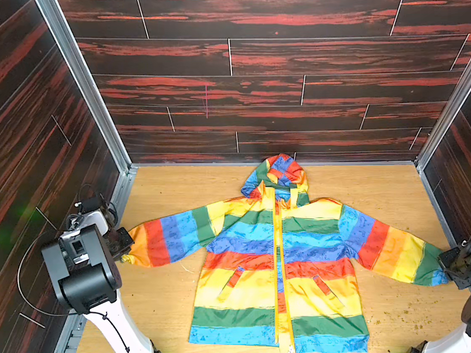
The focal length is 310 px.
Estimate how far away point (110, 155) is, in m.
1.179
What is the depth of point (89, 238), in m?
0.545
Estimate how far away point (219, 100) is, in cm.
101.1
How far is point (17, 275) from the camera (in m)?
0.481
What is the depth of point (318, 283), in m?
0.916
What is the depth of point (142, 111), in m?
1.058
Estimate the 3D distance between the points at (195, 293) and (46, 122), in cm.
61.3
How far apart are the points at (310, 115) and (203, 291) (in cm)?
67.4
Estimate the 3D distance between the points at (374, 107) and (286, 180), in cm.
39.0
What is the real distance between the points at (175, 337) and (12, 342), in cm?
36.1
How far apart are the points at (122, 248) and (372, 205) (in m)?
0.835
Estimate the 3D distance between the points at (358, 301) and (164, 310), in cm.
54.7
